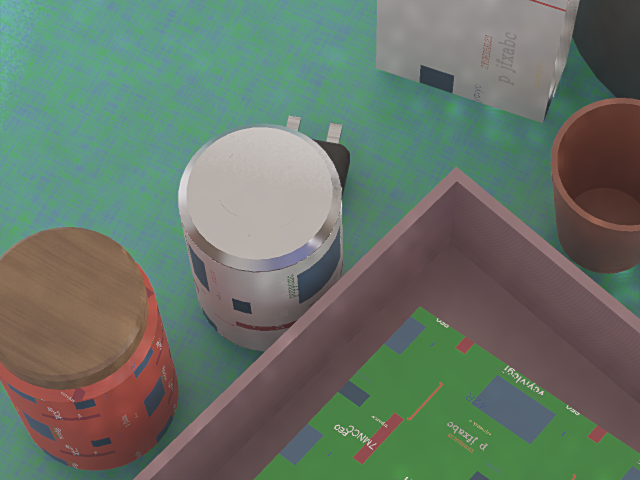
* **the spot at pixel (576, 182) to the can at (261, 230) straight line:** 19.1 cm
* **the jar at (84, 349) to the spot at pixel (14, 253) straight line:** 5.5 cm
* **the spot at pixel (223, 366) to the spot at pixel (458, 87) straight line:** 19.4 cm
